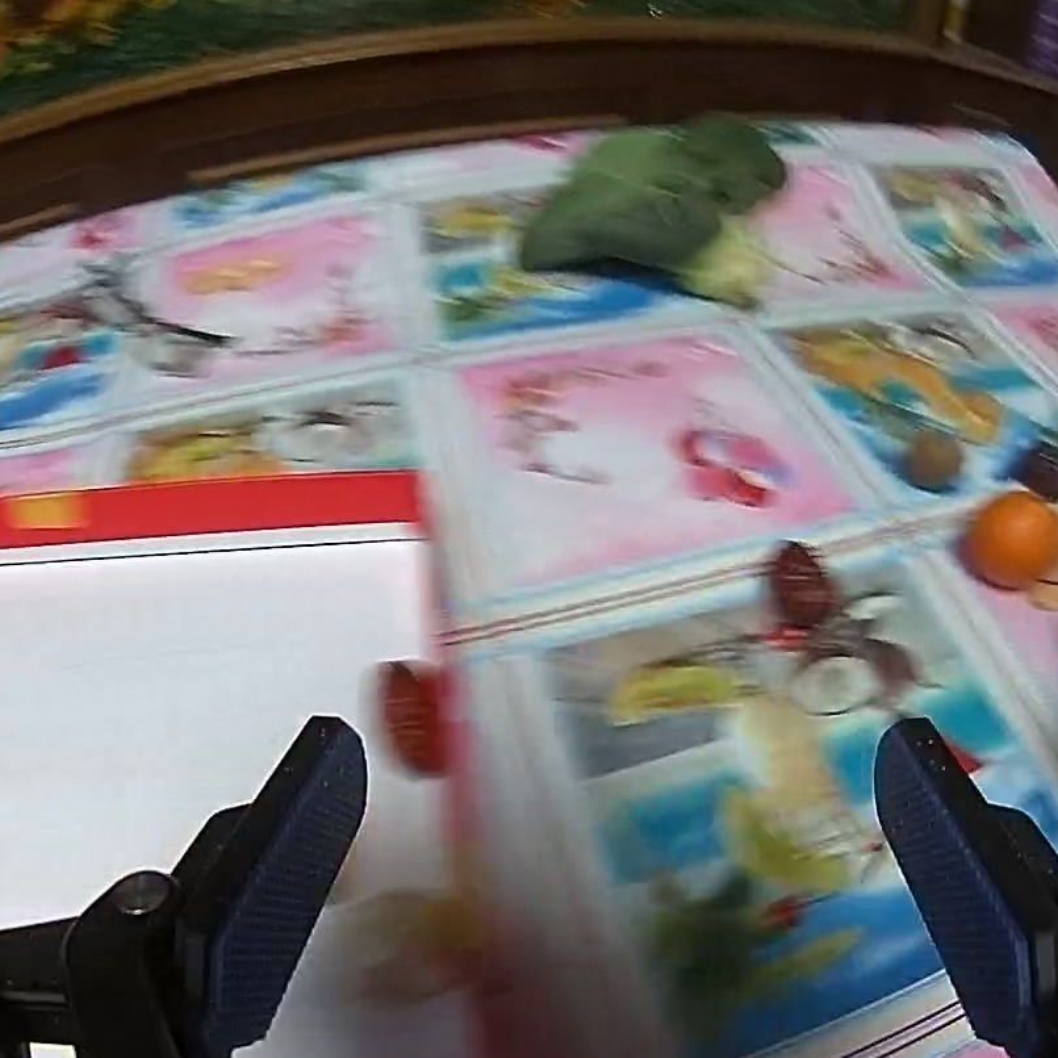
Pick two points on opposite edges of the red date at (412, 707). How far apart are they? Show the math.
Real span ≈ 2.8 cm
Edges: (408, 662), (418, 775)
Span in pixels = √((418 - 408)² + (775 - 662)²) = 113 px
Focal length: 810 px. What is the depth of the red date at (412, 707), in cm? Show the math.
Distance from the camera = focal length × real span / span in pixels = 810 × 2.8 / 113 = 20.1 cm
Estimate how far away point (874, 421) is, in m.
0.306
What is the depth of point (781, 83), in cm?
111.8
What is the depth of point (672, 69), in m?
1.062
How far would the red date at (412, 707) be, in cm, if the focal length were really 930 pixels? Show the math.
Distance from the camera = focal length × real span / span in pixels = 930 × 2.8 / 113 = 23.0 cm
